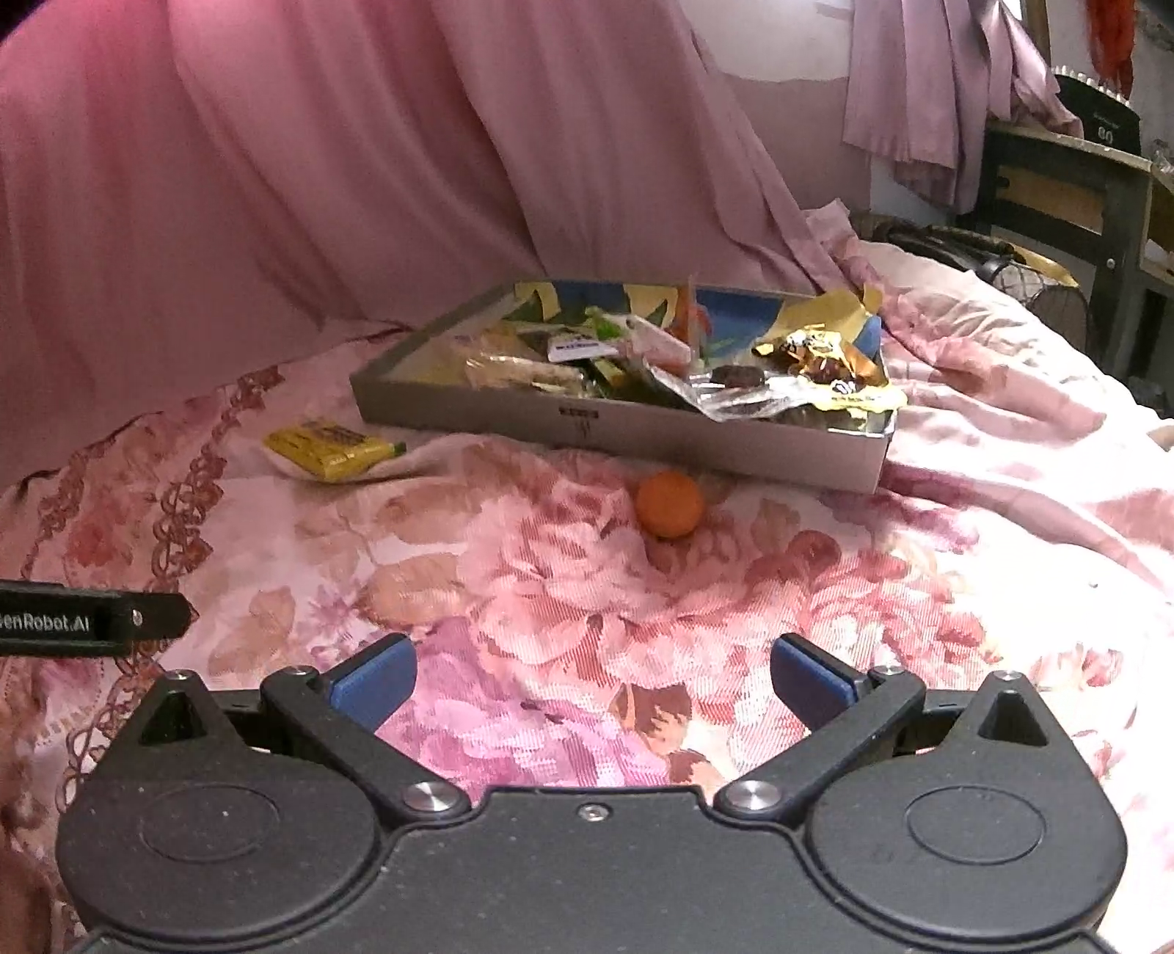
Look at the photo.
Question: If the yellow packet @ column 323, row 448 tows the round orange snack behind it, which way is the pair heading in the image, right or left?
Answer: left

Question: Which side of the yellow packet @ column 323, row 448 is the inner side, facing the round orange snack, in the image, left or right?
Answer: right

